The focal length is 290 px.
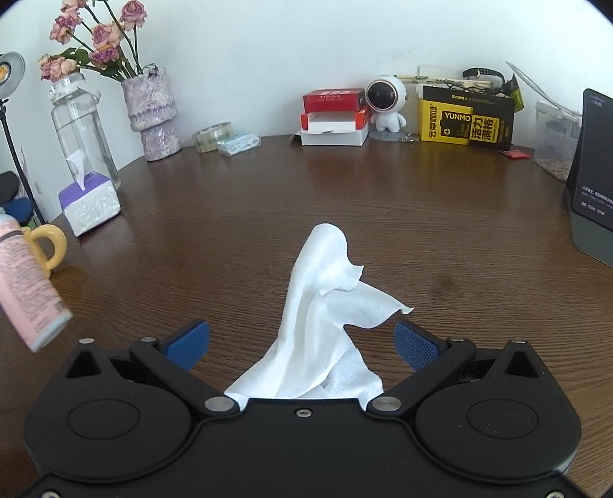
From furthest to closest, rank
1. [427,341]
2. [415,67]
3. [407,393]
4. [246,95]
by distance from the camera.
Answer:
[246,95]
[415,67]
[427,341]
[407,393]

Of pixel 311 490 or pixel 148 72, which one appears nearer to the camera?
pixel 311 490

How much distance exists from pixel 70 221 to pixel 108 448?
431 millimetres

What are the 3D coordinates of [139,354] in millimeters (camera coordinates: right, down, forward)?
(-49, 30, 71)

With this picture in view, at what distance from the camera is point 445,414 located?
0.048 metres

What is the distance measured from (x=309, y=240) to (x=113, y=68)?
0.658 metres

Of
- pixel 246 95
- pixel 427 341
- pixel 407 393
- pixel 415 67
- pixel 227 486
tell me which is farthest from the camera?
pixel 246 95

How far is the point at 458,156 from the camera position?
399 millimetres

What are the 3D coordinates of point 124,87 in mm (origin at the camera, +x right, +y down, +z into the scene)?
(-417, -384, 485)

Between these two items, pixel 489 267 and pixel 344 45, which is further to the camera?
pixel 344 45

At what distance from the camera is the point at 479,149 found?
1.369 ft

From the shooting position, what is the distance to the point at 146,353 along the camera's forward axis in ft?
0.237

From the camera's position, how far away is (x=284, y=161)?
1.456 feet

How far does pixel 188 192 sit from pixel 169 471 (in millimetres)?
420

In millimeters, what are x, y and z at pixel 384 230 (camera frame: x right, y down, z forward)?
(77, -21, 261)

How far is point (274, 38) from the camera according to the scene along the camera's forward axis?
46.5 cm

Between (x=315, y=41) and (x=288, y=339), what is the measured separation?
0.560m

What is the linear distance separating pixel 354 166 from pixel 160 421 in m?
0.395

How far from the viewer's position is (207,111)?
602 millimetres

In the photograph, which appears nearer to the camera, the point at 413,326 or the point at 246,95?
the point at 413,326

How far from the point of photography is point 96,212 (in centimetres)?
35.2

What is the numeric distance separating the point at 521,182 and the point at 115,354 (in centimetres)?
46.4

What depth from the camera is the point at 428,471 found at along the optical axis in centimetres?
3.5
